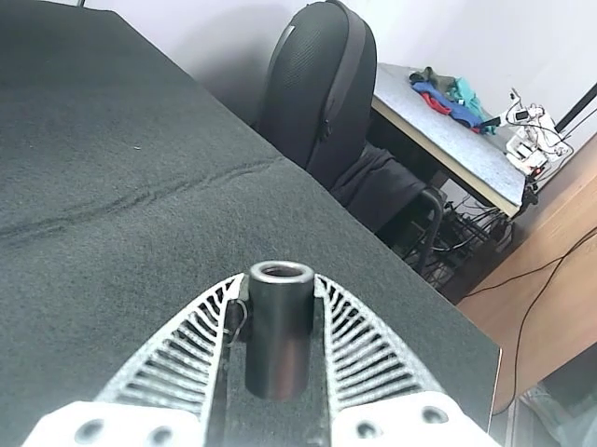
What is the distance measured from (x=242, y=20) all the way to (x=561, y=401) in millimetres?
1231

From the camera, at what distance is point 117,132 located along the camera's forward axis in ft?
1.177

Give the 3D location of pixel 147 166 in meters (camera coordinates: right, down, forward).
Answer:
(-0.121, -0.042, 0.347)

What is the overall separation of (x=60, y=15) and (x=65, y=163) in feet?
0.843

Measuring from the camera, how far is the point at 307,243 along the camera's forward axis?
38.1 cm

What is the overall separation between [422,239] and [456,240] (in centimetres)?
35.2

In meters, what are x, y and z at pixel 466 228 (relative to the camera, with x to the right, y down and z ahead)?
(0.455, 0.031, 1.131)

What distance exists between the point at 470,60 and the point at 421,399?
1399mm

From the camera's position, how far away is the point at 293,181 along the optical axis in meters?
0.452

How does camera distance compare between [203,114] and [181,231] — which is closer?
[181,231]

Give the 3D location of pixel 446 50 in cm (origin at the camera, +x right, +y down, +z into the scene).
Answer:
(46.3, -51.2, 130.9)

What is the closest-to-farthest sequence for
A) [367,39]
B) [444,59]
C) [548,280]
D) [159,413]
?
[159,413] → [367,39] → [548,280] → [444,59]

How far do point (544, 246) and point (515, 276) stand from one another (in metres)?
0.093

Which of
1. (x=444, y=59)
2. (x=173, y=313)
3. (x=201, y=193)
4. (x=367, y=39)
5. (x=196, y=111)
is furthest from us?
(x=444, y=59)

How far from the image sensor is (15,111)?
315 mm

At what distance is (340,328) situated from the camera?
105mm

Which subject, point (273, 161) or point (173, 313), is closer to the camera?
point (173, 313)

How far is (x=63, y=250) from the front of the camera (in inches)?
9.89

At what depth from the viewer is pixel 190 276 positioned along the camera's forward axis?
28.5 cm

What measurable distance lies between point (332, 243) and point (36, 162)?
0.247 m

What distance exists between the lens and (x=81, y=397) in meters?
0.199

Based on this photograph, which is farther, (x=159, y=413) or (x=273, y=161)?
(x=273, y=161)

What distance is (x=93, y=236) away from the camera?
270 millimetres
